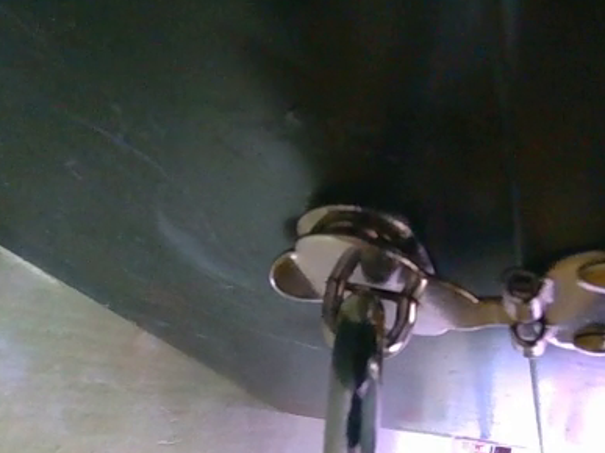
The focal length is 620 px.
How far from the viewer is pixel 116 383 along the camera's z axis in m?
0.109

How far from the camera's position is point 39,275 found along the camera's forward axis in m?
0.094

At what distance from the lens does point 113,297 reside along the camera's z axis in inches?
4.03

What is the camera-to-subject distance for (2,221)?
0.083 m

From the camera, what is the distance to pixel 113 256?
0.092 m

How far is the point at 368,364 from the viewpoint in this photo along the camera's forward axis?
0.223 ft

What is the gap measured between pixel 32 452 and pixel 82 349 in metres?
0.018

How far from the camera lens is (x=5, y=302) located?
0.089 metres

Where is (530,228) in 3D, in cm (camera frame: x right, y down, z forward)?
(2.4, 0.0, 6.4)

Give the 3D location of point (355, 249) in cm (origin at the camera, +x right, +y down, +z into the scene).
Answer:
(0.6, 0.3, 6.9)

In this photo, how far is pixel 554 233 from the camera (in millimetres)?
63

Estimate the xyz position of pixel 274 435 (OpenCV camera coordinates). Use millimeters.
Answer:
(-8, 58, 167)

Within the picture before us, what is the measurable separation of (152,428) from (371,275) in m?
0.068

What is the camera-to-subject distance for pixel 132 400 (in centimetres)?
11.3
